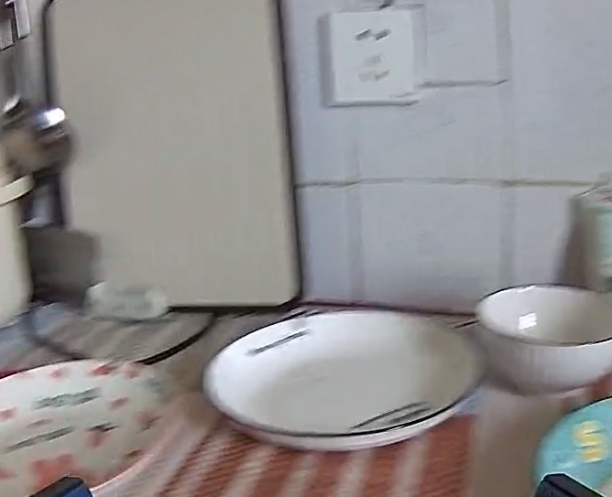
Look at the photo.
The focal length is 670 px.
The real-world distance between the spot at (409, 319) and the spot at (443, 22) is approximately 28 cm.
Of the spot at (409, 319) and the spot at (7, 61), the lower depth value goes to the spot at (409, 319).
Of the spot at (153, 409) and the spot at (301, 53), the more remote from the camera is the spot at (301, 53).
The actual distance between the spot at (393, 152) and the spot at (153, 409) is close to 34 cm.
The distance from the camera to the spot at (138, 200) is 71 cm.
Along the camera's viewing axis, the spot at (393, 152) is 66 cm out.
